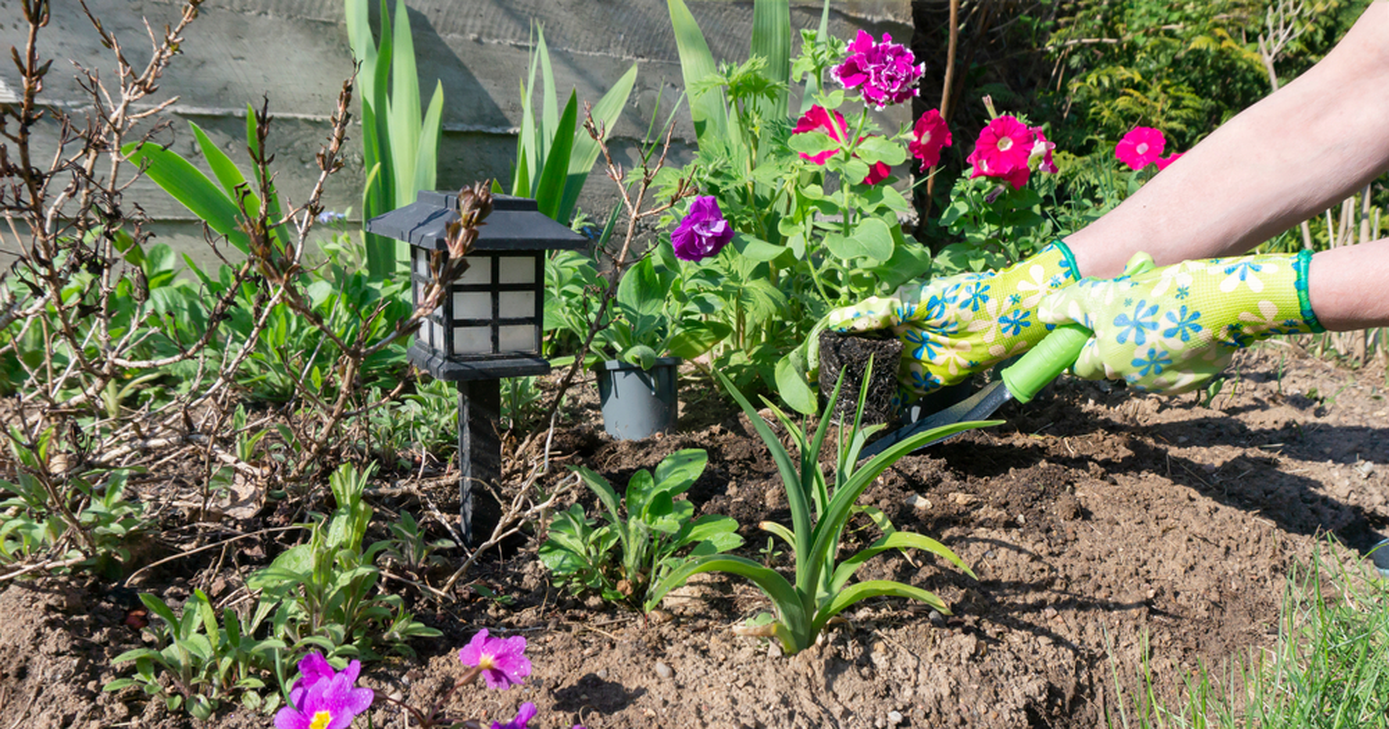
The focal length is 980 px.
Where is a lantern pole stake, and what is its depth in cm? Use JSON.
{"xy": [478, 443], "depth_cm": 65.1}
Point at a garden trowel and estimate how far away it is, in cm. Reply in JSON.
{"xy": [1009, 382], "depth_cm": 72.4}
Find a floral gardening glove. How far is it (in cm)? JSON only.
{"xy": [1185, 318], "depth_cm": 66.9}
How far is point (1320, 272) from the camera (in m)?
0.648
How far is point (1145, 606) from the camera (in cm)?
68.4
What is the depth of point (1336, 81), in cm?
80.1
